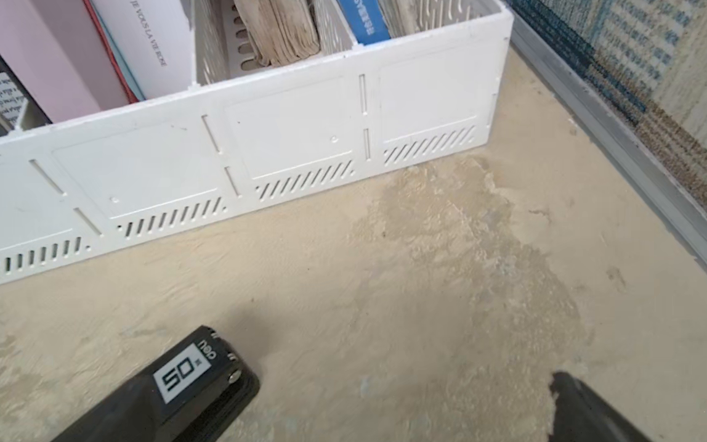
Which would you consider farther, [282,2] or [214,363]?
[282,2]

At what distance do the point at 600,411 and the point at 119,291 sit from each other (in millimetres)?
240

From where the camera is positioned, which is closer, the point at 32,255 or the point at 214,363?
the point at 214,363

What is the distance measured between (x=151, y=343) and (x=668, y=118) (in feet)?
1.198

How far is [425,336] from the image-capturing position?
21.4 centimetres

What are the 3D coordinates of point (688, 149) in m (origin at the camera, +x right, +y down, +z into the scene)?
(0.234, -0.047, 0.287)

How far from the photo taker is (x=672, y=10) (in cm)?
26.4

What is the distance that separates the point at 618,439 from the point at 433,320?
140mm

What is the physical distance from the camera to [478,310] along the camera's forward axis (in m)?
0.219

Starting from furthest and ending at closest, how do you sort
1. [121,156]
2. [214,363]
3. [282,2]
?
1. [282,2]
2. [121,156]
3. [214,363]

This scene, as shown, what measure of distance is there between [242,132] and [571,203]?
19.3cm

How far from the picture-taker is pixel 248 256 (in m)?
0.248

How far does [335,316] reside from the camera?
0.223 m

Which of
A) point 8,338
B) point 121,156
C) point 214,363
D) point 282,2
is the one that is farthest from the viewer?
point 282,2

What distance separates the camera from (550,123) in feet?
0.924

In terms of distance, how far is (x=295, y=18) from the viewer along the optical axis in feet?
0.998

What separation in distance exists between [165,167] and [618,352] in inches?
9.38

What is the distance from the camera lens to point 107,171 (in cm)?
20.9

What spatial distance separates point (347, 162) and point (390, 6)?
3.99 inches

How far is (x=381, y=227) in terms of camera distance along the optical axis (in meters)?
0.250

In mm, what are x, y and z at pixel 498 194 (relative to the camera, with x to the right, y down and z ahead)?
(89, -16, 255)

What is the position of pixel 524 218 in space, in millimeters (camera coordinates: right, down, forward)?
(100, -2, 246)

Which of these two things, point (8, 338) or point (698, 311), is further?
point (8, 338)
